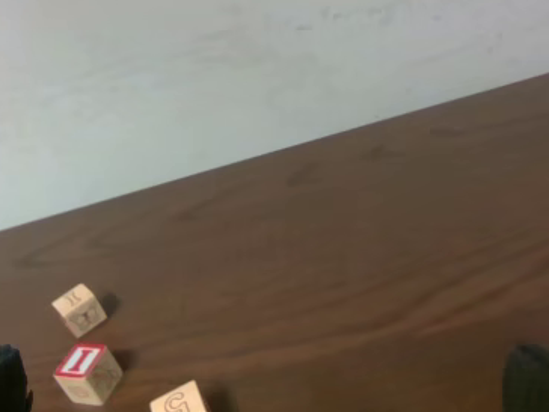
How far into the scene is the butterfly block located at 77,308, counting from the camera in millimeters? 408 mm
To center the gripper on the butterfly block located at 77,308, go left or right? left
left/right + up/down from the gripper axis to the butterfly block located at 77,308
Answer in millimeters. 151 mm left / 178 mm down
